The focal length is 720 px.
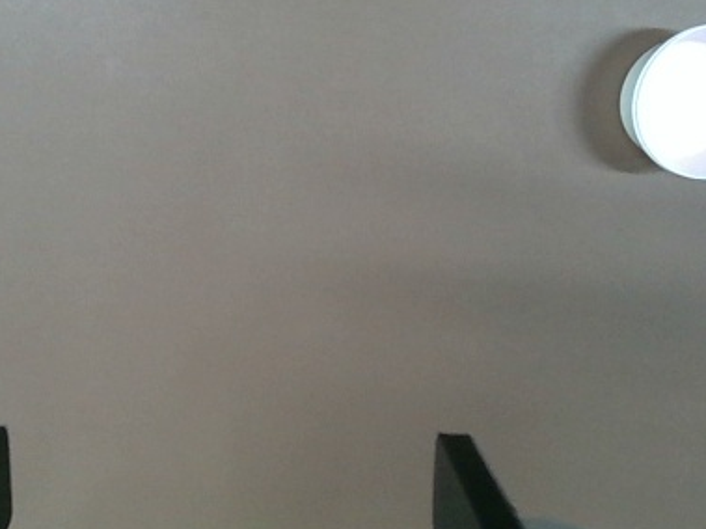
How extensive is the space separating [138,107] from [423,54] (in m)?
0.237

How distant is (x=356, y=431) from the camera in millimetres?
670

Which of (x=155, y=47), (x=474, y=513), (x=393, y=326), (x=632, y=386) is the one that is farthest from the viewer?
(x=632, y=386)

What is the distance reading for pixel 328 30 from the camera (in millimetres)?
572

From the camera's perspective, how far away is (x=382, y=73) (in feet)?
1.925

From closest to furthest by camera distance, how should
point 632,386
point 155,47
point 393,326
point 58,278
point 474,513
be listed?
point 474,513, point 155,47, point 58,278, point 393,326, point 632,386

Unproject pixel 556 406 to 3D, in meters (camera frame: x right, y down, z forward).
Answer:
(0.180, 0.126, 0.687)

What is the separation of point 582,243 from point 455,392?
171mm

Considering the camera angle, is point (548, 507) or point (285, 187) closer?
point (285, 187)

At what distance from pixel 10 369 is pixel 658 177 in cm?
58.4

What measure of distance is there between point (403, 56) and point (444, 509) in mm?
488

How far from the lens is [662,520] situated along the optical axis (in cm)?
73.0

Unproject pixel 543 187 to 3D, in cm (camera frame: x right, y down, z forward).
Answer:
(15.9, -6.7, 63.0)

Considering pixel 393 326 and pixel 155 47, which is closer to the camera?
pixel 155 47

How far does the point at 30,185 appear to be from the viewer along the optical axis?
22.58 inches

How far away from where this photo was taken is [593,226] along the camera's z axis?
2.117 ft

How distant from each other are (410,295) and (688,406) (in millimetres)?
278

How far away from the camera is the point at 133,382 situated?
0.632 m

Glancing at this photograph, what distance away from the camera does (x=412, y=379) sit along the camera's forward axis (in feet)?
2.173

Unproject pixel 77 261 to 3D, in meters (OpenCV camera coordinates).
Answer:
(-0.235, -0.002, 0.596)

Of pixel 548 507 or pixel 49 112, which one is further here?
pixel 548 507

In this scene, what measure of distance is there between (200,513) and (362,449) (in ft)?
0.527

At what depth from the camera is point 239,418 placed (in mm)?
653
